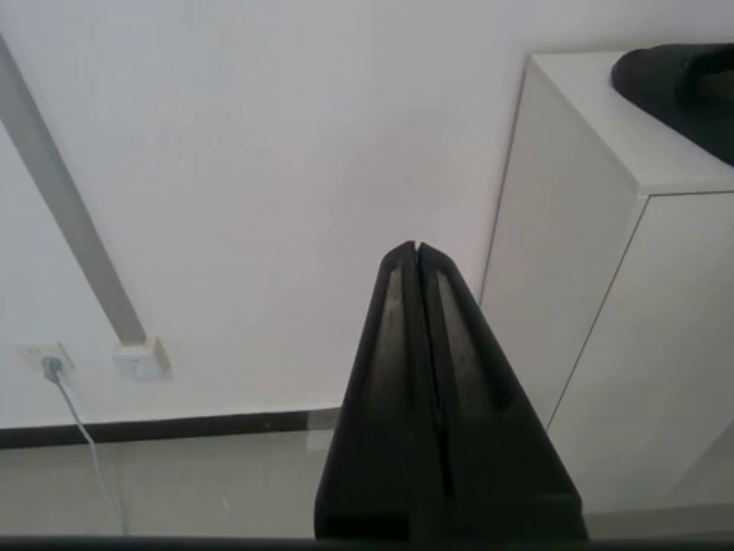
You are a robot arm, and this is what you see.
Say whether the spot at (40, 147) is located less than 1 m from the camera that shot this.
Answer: Yes.
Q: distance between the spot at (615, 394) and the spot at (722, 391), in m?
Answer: ~0.115 m.
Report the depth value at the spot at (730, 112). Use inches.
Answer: ~13.7 in.
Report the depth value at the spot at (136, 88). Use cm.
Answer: ~50.0 cm.
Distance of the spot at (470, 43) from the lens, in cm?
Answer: ~49.0 cm.
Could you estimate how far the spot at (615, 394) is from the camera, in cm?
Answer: ~47.2 cm.
